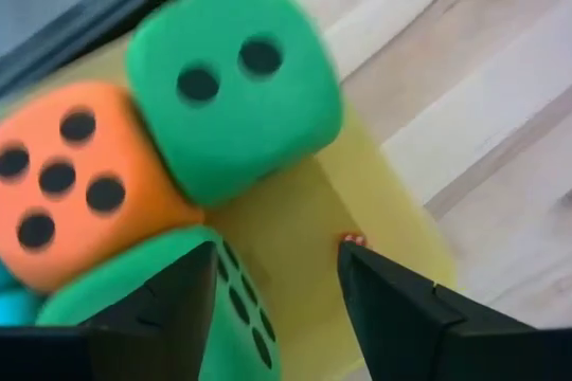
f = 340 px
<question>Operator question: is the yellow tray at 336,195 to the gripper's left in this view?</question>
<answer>No</answer>
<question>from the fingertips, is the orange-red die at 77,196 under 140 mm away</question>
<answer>Yes</answer>
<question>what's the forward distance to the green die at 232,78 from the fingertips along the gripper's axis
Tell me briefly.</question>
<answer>Something like 45 mm.</answer>
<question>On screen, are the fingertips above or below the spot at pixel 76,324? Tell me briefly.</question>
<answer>In the picture, the fingertips are above the spot at pixel 76,324.</answer>
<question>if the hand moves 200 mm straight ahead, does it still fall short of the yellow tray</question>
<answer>No</answer>
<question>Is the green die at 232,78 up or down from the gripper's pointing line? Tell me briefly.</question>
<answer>Move the gripper up.</answer>
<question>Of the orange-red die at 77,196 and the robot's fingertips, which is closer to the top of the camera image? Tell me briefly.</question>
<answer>The orange-red die at 77,196 is closer to the top edge than the robot's fingertips.</answer>
